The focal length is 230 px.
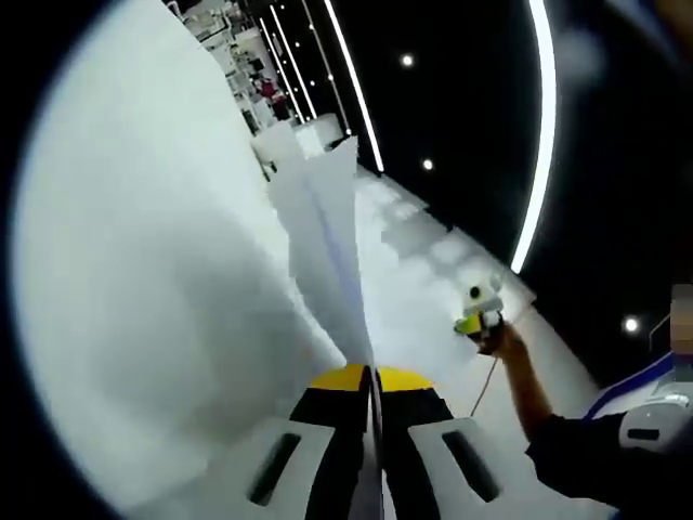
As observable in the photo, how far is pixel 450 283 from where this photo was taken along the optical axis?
2.844 meters

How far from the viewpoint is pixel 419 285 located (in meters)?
2.943

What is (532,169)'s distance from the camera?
5.984 ft

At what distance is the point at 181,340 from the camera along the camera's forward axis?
0.216 feet

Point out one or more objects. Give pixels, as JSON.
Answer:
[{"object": "upright papers", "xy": [325, 233]}]

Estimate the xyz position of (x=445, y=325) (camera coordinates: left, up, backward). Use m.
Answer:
(-0.943, -0.769, -2.503)

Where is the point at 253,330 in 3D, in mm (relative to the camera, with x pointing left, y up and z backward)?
(75, -48, -136)

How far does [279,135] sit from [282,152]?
6.5cm

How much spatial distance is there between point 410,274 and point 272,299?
116.66 inches

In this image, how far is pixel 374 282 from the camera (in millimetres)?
3142

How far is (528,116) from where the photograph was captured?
1494 millimetres

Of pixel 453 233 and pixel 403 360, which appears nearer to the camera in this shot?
pixel 403 360

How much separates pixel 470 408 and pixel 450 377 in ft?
1.423

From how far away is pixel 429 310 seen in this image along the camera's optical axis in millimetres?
2686

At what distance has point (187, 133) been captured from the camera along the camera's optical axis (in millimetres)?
142

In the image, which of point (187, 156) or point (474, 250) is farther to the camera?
point (474, 250)

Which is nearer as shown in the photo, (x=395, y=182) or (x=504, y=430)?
(x=504, y=430)

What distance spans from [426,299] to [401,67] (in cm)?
344.3
